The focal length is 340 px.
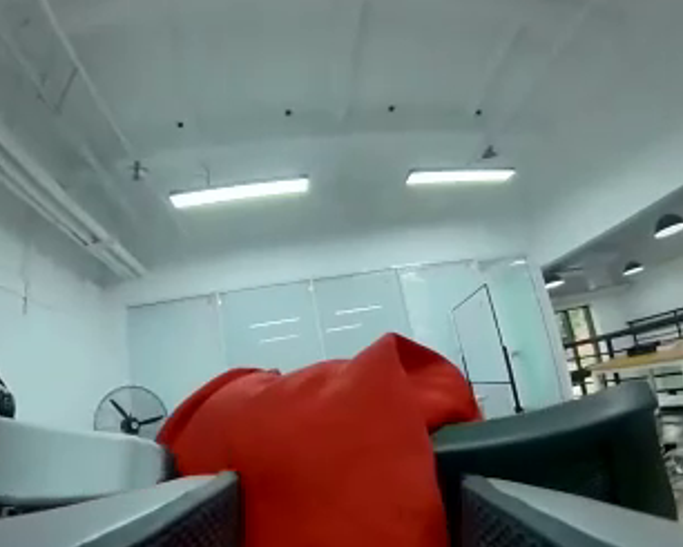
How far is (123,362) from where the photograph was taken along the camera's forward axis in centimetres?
340.8

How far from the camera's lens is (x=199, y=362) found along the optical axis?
3598 millimetres

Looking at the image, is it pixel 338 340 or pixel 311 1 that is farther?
pixel 338 340

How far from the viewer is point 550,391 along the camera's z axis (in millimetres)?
4198

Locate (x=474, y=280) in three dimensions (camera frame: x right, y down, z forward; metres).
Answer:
(1.821, 0.073, 4.449)

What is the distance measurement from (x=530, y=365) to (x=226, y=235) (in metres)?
4.463

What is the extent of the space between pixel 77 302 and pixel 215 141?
7.235 feet

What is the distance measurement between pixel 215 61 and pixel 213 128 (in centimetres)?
78.2

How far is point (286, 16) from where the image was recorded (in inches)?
93.85

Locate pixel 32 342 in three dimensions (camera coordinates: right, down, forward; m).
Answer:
(-2.555, 0.511, 2.158)

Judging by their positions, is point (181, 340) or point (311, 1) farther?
point (181, 340)

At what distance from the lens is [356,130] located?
11.650ft

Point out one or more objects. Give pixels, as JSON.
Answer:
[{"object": "garment", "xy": [322, 498]}]

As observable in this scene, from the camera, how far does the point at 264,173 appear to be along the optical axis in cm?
381.6

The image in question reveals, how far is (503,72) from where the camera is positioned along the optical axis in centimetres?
315.5

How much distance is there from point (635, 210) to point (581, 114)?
137.7 centimetres

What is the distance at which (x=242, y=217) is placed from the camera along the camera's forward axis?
421.8cm

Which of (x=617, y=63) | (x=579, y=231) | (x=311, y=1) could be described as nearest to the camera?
(x=311, y=1)
